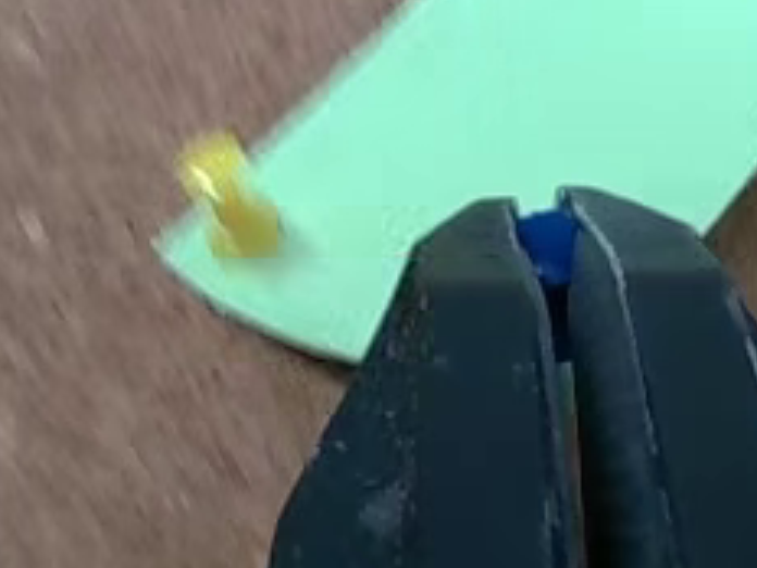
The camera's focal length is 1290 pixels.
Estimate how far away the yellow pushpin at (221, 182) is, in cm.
12.8
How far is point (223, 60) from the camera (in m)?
0.146
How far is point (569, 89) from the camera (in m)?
0.144
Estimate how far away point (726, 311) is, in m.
0.078
